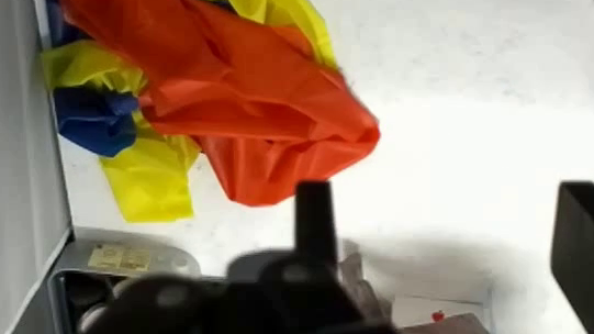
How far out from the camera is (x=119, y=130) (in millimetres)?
710

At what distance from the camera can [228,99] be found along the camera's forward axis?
2.190ft

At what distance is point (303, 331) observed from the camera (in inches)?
4.22

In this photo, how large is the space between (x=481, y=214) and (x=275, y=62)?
267 millimetres

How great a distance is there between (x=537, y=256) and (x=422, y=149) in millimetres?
177

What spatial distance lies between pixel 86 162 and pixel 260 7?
265mm

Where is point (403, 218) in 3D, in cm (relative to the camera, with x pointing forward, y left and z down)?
(79.1, -10.4, 5.0)

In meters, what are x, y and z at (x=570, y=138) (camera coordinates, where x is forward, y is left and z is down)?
(0.717, -0.243, -0.025)

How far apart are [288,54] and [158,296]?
0.56 m

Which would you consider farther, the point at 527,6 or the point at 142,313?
the point at 527,6

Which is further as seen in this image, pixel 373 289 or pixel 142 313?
pixel 373 289

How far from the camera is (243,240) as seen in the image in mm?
829

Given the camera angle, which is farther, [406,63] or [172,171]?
[172,171]

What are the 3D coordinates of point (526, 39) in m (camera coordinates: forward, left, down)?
(0.659, -0.188, -0.105)

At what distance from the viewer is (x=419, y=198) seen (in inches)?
30.45

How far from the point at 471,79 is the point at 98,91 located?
322 mm

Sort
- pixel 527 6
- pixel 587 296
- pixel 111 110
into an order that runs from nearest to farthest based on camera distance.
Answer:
1. pixel 587 296
2. pixel 527 6
3. pixel 111 110

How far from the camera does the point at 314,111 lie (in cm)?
68.2

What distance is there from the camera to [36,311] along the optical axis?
814 mm

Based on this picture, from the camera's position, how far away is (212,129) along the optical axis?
26.74 inches

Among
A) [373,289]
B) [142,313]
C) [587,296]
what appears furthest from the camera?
[373,289]

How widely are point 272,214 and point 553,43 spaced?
1.027 feet

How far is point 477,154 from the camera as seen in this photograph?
736mm
